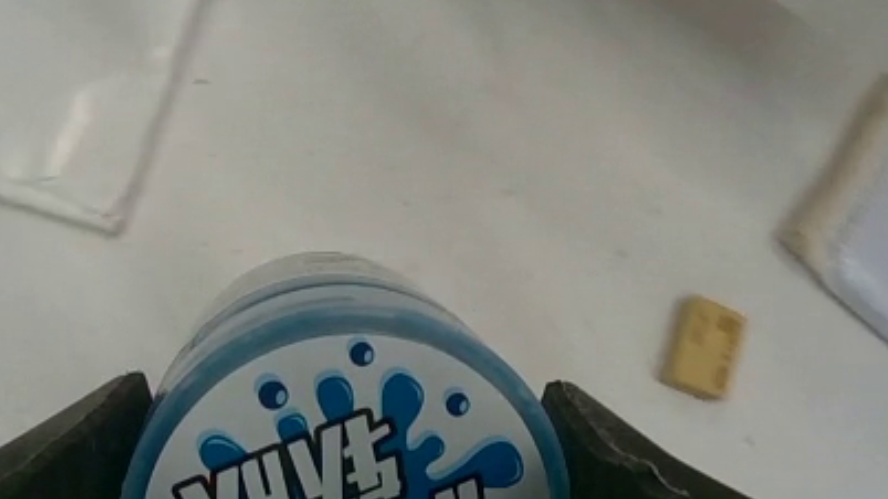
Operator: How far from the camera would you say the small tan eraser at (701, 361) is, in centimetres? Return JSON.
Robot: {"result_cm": 30.4}
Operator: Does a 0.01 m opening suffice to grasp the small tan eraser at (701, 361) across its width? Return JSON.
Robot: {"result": false}
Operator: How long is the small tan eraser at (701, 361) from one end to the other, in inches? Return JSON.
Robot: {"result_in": 1.4}
